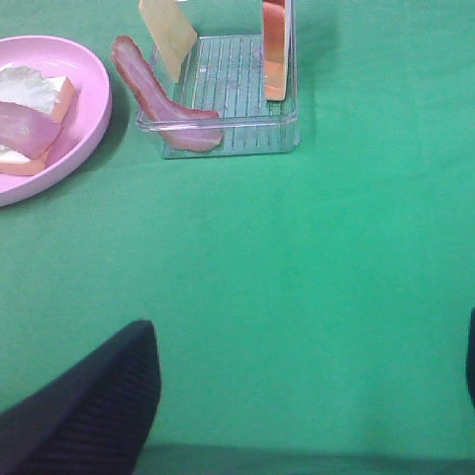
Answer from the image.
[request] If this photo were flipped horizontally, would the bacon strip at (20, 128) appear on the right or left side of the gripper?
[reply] right
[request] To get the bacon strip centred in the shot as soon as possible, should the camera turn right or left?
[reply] left
